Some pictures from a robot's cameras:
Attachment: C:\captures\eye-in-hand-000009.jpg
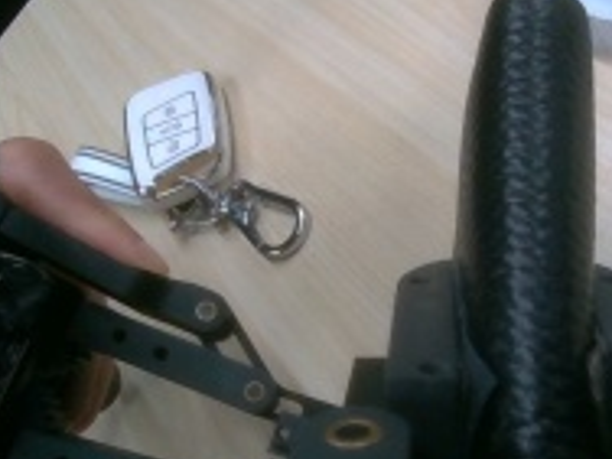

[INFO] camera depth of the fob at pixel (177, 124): 29.7 cm
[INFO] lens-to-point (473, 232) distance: 9.8 cm
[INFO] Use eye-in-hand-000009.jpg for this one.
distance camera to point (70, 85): 43.1 cm
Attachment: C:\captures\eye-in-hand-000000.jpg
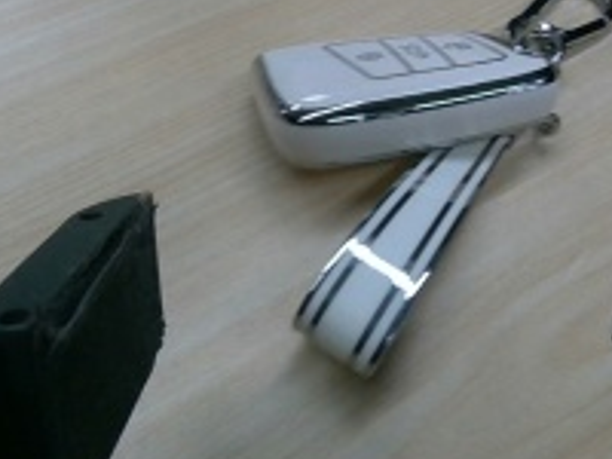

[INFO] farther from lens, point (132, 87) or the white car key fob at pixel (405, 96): point (132, 87)
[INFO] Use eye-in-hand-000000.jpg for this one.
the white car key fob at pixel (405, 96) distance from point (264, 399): 6.8 cm
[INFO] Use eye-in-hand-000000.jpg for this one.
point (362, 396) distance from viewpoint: 13.1 cm
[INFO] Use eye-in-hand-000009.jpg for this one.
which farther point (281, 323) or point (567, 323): point (281, 323)
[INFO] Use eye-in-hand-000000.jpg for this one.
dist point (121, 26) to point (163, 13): 1.2 cm
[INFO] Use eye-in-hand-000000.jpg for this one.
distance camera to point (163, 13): 18.1 cm
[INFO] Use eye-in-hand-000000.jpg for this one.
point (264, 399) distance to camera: 13.0 cm
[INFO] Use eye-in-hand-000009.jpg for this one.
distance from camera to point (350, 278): 22.9 cm
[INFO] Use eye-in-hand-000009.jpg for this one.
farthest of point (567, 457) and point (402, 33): point (402, 33)
